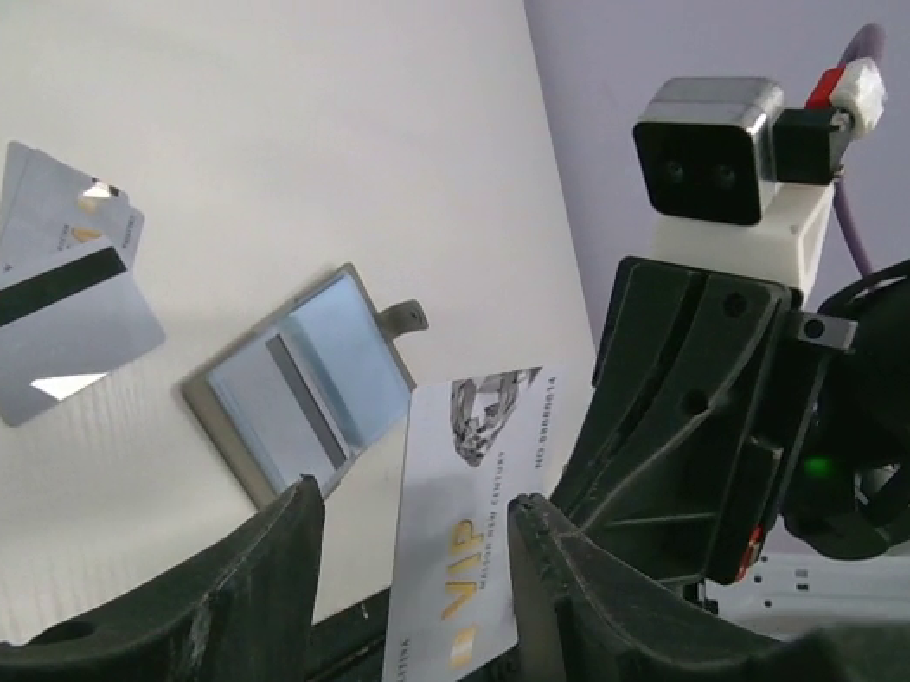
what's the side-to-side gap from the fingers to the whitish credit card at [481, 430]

1.4cm to the right

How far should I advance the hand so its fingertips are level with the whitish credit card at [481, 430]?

about 1.7cm

